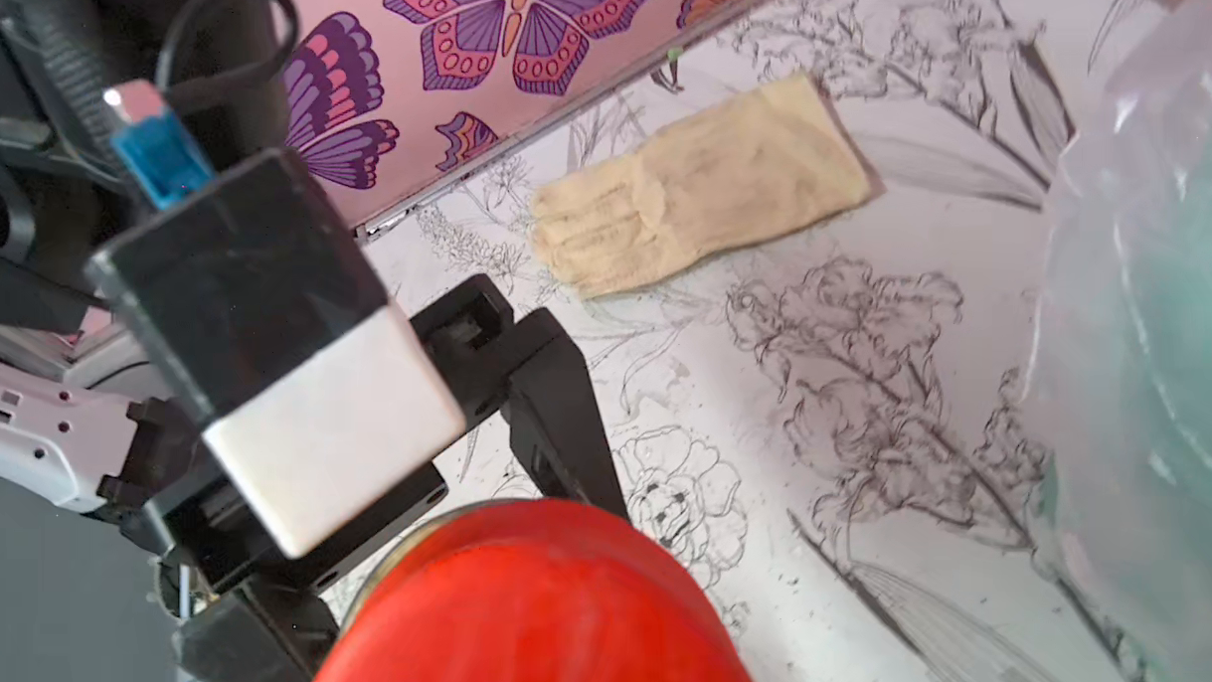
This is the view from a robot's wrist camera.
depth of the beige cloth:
52 centimetres.
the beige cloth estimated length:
25 centimetres.
